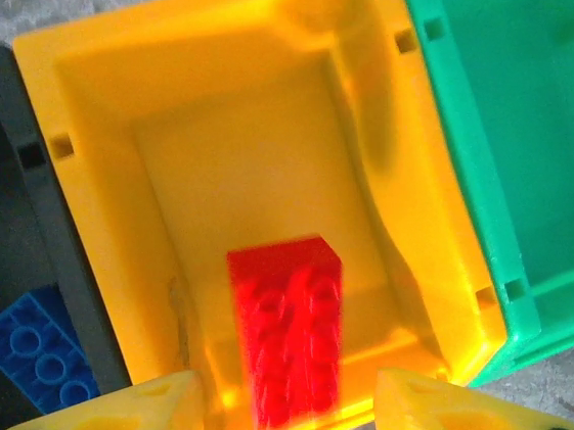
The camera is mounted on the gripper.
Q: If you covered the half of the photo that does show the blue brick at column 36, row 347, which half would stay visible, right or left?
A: Right
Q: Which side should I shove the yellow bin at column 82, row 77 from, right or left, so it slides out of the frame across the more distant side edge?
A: Left
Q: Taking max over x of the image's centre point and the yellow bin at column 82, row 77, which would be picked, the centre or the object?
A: The centre
